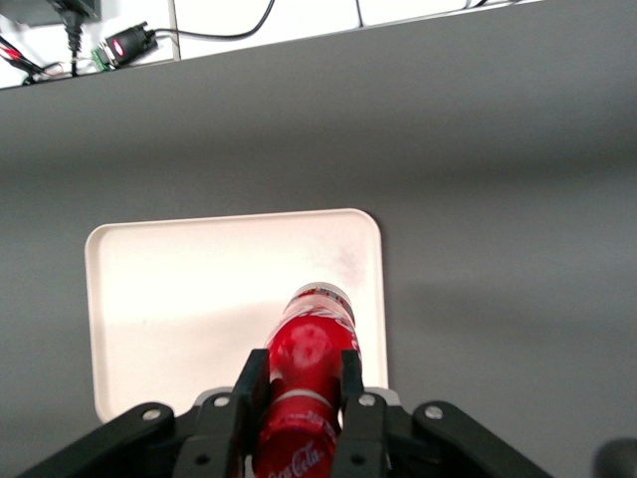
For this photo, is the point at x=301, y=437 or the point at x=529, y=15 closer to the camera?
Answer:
The point at x=301, y=437
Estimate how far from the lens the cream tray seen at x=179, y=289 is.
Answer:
Approximately 47.8cm
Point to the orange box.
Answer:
I can't see the orange box here.
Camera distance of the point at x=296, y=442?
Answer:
Approximately 11.3cm
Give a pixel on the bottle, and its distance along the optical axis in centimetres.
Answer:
x=309, y=370, 14.8cm
